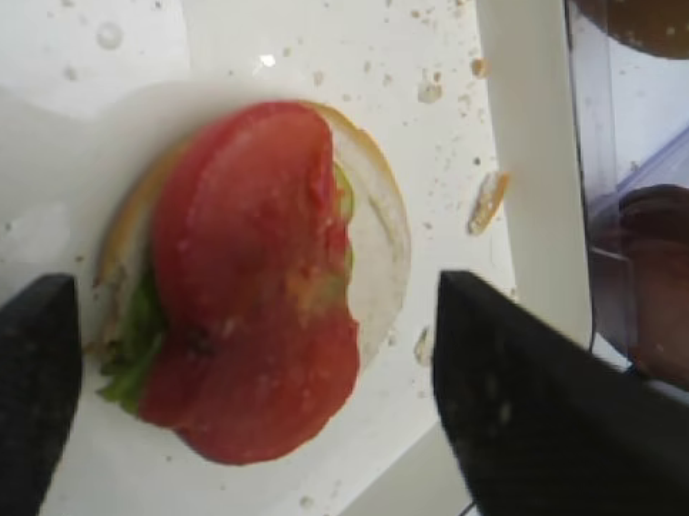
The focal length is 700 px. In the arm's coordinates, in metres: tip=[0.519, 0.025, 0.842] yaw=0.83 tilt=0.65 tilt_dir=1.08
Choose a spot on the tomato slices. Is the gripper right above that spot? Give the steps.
Tomato slices: pixel (253, 281)
Where the gripper would land: (187, 280)
Error right in the image ≈ 0.016 m
Error up in the image ≈ -0.004 m
Image right, in the arm's axes = (cos(yaw), sin(yaw)) = (cos(0.83), sin(0.83)) = (0.675, 0.738)
Image up, in the arm's axes = (-sin(yaw), cos(yaw)) = (-0.738, 0.675)
Move = error right · image right + error up · image up = 0.016 · (0.675, 0.738) + (-0.004) · (-0.738, 0.675) = (0.014, 0.009) m
Goal = tip + move = (0.519, 0.025) + (0.014, 0.009) = (0.533, 0.034) m
Distance to move = √(0.014² + 0.009²) = 0.017 m
Lined up (within 0.02 m)? 0.017 < 0.02, so yes
